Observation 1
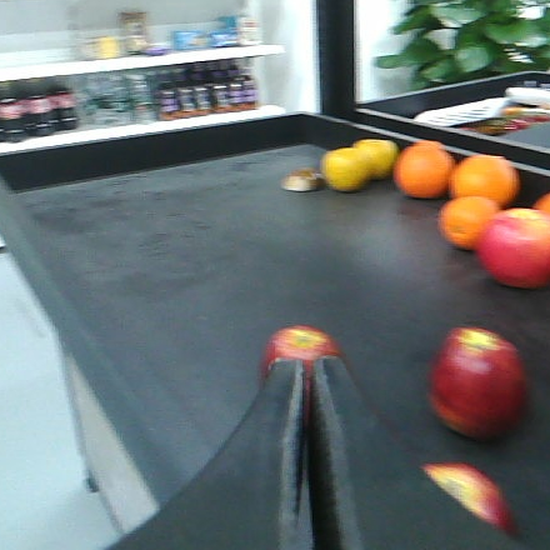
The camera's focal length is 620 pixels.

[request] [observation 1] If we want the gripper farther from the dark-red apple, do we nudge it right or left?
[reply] left
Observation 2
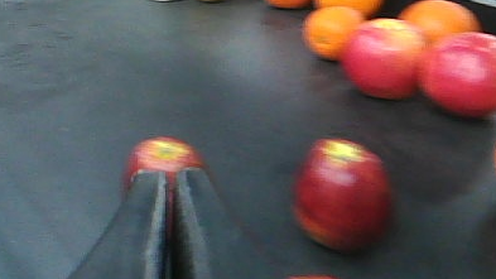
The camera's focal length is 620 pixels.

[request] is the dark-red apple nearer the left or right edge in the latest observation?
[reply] right
